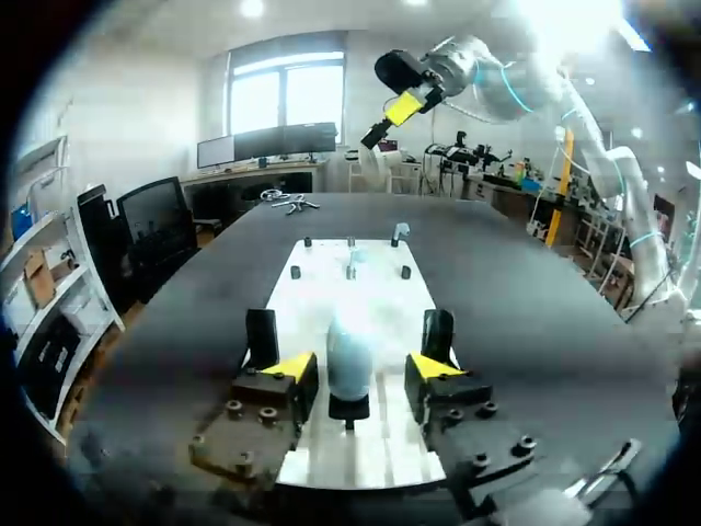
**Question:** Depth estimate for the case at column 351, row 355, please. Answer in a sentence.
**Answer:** Along the camera's viewing axis, the case at column 351, row 355 is 10 cm out.

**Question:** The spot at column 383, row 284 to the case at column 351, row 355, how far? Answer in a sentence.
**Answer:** The distance of the spot at column 383, row 284 from the case at column 351, row 355 is about 15 cm.

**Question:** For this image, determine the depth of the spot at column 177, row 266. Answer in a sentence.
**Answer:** Measured from the camera, the spot at column 177, row 266 is 93 cm away.

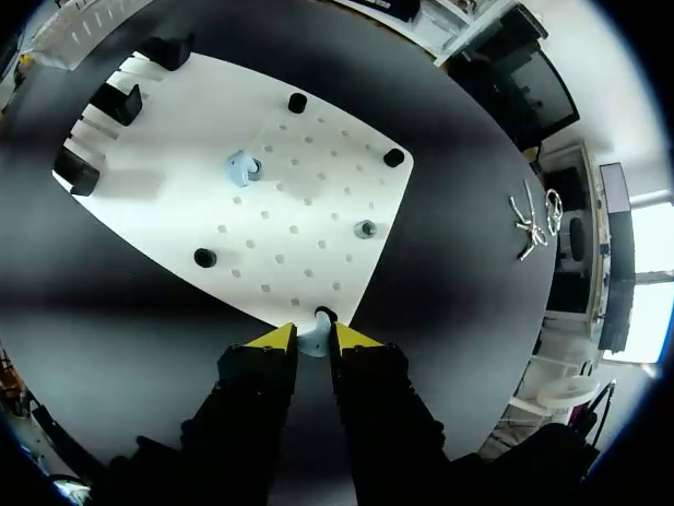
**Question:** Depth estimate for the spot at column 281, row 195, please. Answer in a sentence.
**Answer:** Along the camera's viewing axis, the spot at column 281, row 195 is 14 cm out.

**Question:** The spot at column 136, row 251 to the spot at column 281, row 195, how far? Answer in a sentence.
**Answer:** The distance of the spot at column 136, row 251 from the spot at column 281, row 195 is about 11 cm.

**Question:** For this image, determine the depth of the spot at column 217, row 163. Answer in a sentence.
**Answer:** Measured from the camera, the spot at column 217, row 163 is 12 cm away.

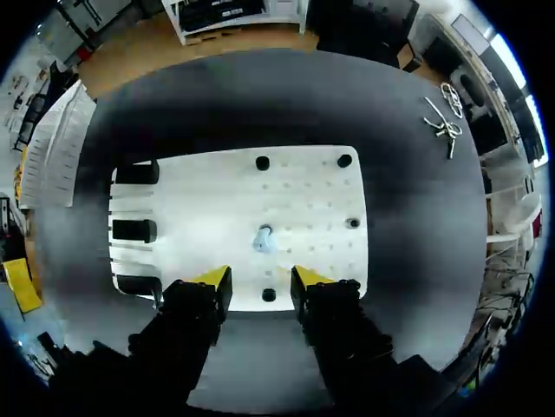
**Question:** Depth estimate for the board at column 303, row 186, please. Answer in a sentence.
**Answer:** Along the camera's viewing axis, the board at column 303, row 186 is 17 cm out.

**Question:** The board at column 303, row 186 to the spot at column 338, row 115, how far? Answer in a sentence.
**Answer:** The distance of the board at column 303, row 186 from the spot at column 338, row 115 is about 10 cm.

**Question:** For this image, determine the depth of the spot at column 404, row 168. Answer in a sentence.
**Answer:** Measured from the camera, the spot at column 404, row 168 is 18 cm away.

